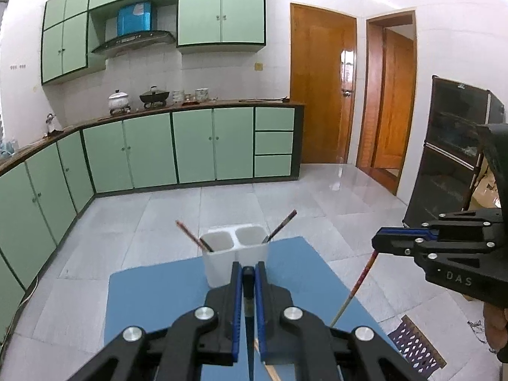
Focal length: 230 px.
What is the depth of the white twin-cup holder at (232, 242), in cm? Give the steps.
Real size ≈ 13.9 cm
Opposite edges: (203, 258), (267, 251)
Size in pixels = √((267 − 203)² + (258 − 251)²) = 64 px
Depth = focal length × real size / size in pixels = 230 × 13.9 / 64 = 50.0 cm
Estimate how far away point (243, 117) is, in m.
1.921
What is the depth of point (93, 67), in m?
1.588
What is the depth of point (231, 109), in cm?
187.1
